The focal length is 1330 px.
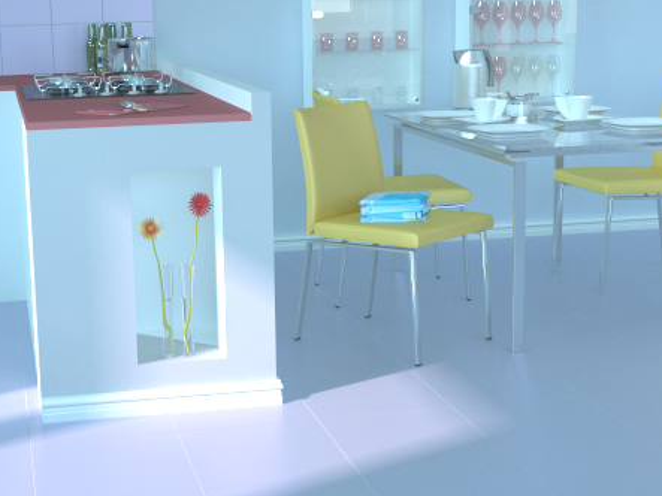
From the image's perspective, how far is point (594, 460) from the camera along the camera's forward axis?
3.00 m

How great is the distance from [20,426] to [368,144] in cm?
146

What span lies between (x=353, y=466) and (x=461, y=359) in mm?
918

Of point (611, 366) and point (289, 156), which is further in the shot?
point (289, 156)

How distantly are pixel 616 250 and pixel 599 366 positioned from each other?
1.68m

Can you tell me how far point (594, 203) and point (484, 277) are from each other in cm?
186

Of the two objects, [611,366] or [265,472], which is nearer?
[265,472]

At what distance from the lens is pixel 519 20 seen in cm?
530

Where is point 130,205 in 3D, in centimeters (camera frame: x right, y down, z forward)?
(-49, -10, 323)

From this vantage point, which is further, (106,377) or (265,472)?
(106,377)

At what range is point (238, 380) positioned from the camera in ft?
11.1

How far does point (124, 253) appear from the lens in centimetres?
325

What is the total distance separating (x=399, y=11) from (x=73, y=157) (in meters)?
2.30

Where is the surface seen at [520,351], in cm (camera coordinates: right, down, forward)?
(55, 30, 389)

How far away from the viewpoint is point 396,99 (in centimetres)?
524

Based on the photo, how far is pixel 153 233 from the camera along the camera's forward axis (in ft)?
10.8

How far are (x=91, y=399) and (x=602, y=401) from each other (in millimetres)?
1295

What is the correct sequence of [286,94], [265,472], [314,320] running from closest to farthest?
[265,472]
[314,320]
[286,94]

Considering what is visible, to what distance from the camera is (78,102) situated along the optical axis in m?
3.68

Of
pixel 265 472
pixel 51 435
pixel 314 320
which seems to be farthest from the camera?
pixel 314 320

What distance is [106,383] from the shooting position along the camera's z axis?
330 centimetres

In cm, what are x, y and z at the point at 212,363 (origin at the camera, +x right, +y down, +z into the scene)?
(-30, 29, 336)

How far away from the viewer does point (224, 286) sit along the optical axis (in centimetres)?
333
